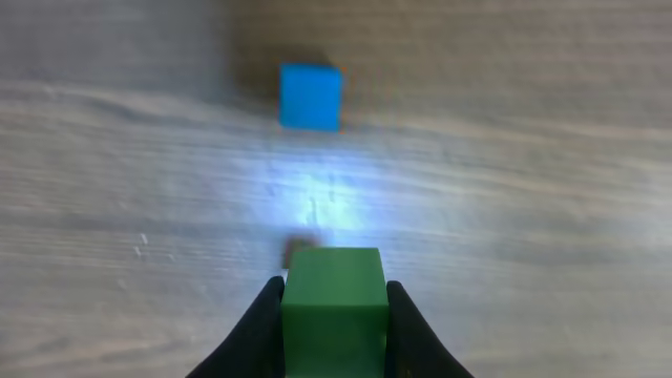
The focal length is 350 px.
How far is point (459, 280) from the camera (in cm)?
22.0
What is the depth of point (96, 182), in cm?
18.9
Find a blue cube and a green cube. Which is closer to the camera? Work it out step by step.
Blue cube: pixel (311, 97), depth ≈ 15.3 cm
Green cube: pixel (335, 299), depth ≈ 7.9 cm
Depths: 7.9 < 15.3
Closer to the camera: green cube
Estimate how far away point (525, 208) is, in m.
0.204
